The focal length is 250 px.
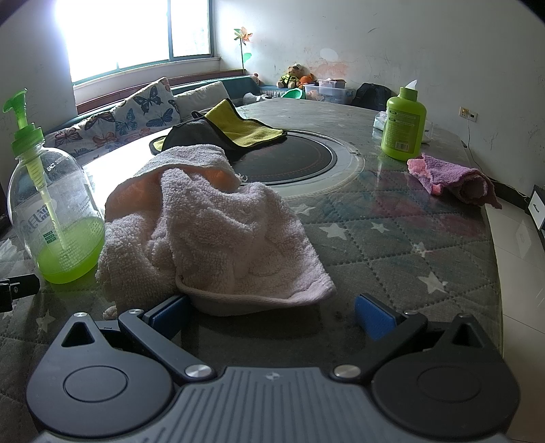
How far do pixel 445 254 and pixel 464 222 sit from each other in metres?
0.077

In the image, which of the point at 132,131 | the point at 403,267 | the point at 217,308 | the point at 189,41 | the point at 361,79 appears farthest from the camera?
the point at 189,41

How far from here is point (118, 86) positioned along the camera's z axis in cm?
184.3

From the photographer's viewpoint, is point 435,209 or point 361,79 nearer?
point 435,209

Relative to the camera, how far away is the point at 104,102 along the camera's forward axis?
1.515m

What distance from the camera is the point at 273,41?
7.283 feet

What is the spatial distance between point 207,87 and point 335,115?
68.97 inches

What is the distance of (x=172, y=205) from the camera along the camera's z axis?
5.15 inches

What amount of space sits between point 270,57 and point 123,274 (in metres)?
3.033

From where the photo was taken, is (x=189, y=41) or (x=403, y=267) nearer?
(x=403, y=267)

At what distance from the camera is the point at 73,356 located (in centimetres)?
5.0

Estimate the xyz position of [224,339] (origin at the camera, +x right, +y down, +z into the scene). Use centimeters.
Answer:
(-2.5, 5.6, 12.8)

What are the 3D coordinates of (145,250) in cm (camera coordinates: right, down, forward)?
(-7.3, 0.9, 13.4)

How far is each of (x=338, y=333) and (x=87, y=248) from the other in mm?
184

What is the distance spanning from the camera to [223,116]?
46.3 cm

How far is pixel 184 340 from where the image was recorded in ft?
0.403

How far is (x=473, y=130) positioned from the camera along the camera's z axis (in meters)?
1.580
